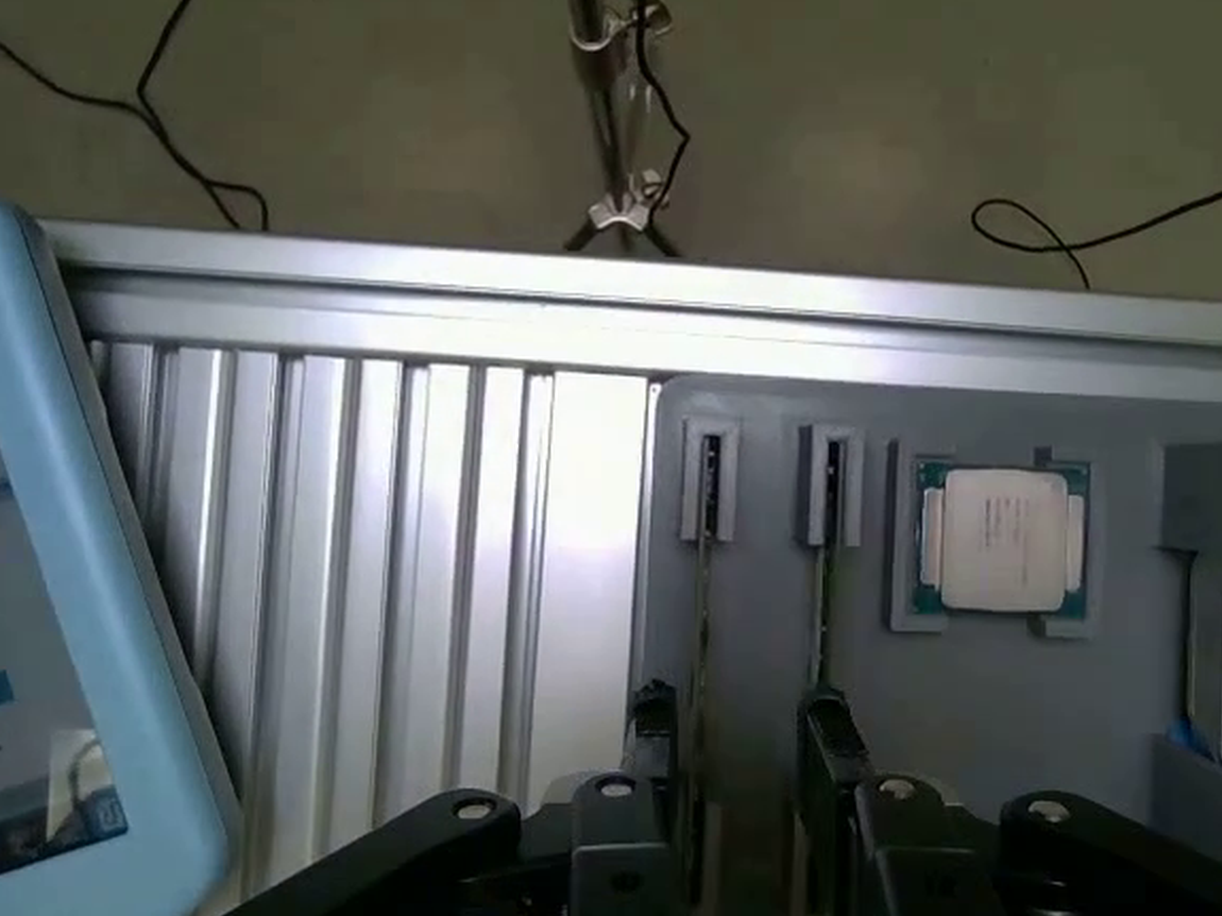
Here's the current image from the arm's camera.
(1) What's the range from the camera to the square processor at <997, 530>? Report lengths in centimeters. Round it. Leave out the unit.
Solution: 25
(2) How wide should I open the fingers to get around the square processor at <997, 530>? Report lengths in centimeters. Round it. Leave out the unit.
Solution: 5
